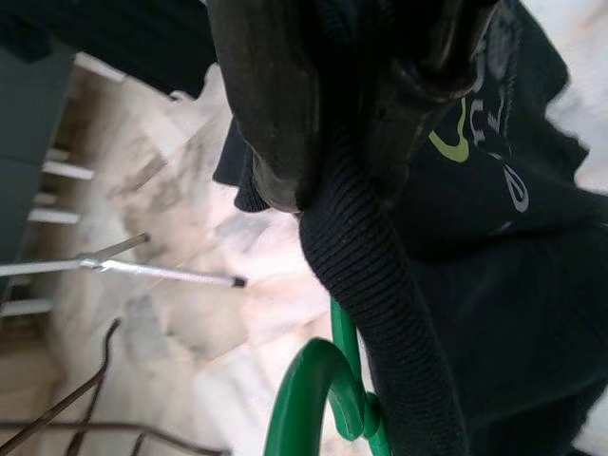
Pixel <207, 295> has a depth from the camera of 103.6 cm.
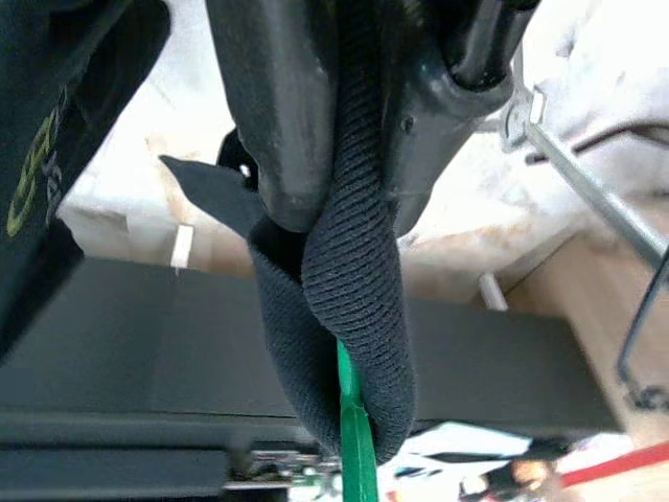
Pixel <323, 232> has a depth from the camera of 7.1 cm.
